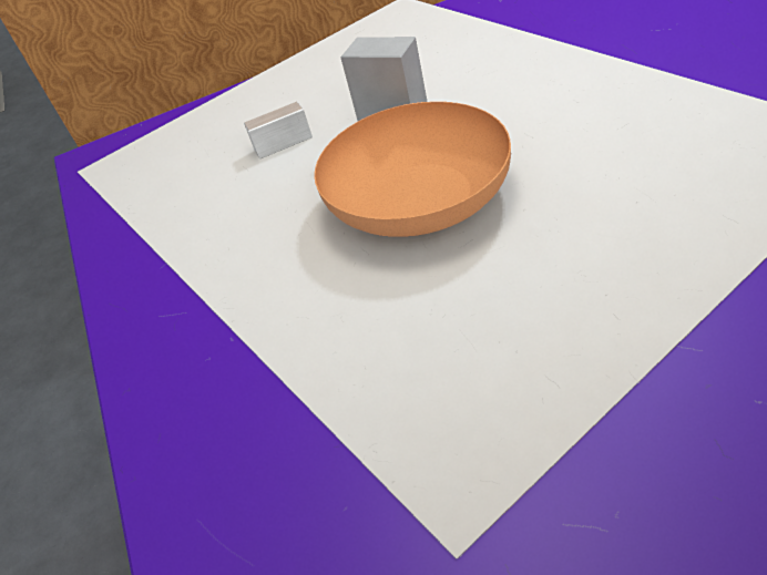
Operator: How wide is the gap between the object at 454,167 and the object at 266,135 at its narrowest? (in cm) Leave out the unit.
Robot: 7.9
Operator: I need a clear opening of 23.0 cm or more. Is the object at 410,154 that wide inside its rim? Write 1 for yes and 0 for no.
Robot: 0
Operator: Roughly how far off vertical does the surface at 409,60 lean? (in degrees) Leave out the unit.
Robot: 0
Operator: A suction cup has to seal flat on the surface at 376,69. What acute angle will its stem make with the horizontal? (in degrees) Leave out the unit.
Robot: 0
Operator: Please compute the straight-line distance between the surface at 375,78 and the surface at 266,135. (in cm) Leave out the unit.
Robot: 11.8
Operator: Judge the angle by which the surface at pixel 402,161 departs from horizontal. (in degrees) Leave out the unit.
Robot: 25
